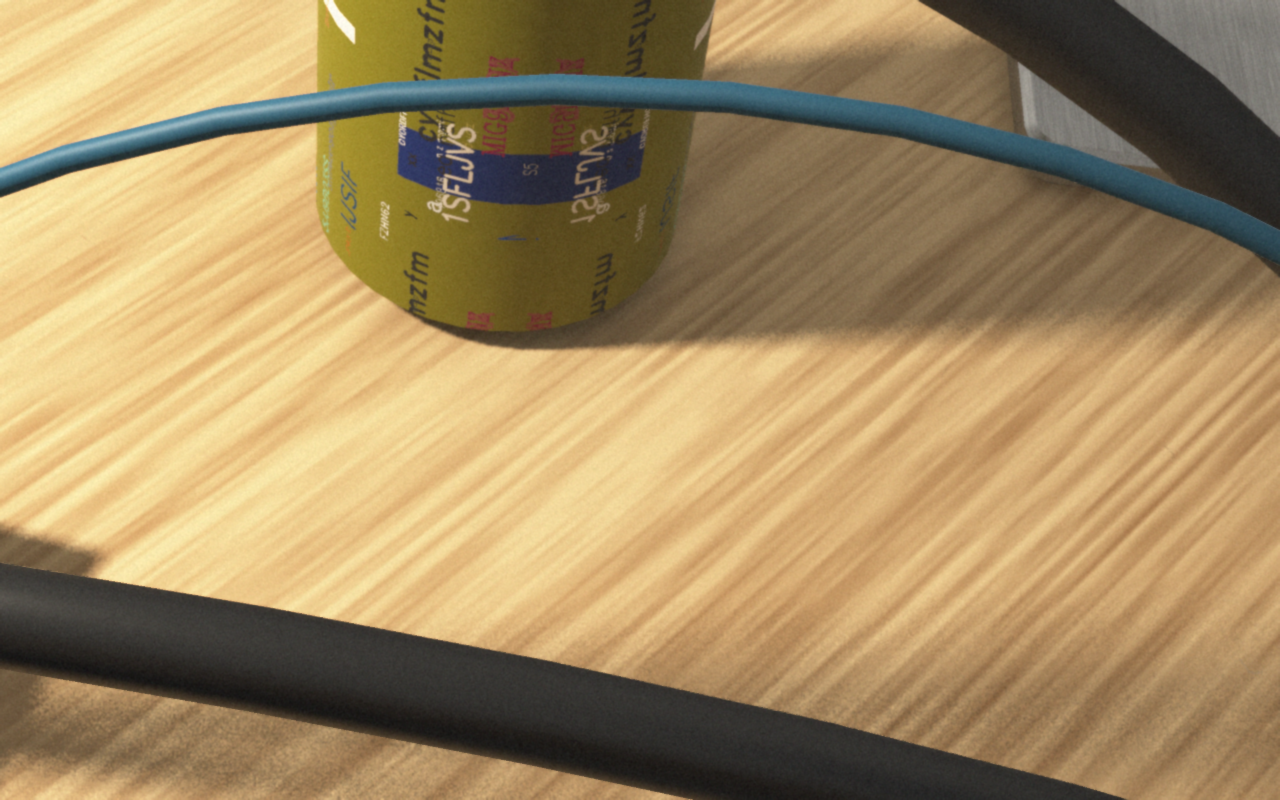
camera to point (1049, 206) distance pls
In centimeters, please. -> about 51.0cm
camera to point (367, 180) distance pls
In centimeters, please. -> about 44.1cm
Taking depth into account, what's the distance between point (1038, 131) and point (993, 140)? In centimeters, please. -> about 25.9cm
Please tell me the depth of point (848, 403) as seen from the camera. In centimeters, please. -> about 46.5cm
Work out whether point (993, 140) or point (475, 385) is the more distant one. -> point (475, 385)
Depth to point (547, 284), please. In centimeters, please. -> about 45.1cm
Work out how far point (1038, 131) is from the camera's viewpoint. In centimeters, please. -> about 50.8cm
